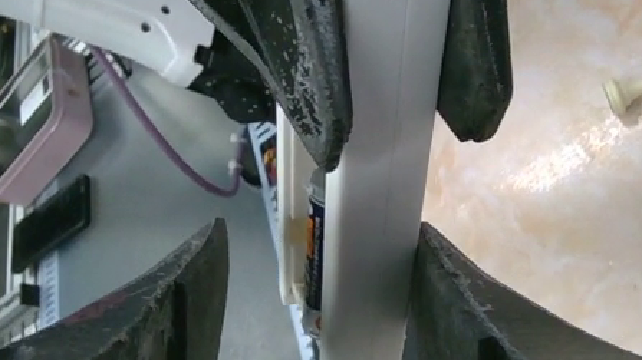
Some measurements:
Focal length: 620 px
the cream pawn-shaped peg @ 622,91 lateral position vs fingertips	right 18.9 centimeters
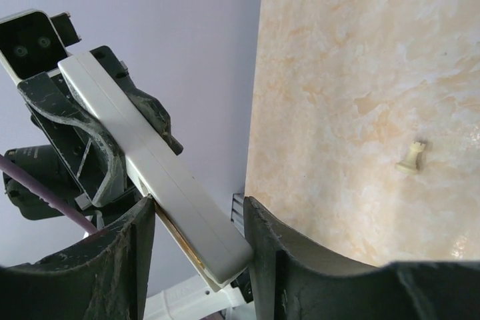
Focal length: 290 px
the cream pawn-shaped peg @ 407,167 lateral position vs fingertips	right 23.9 centimeters
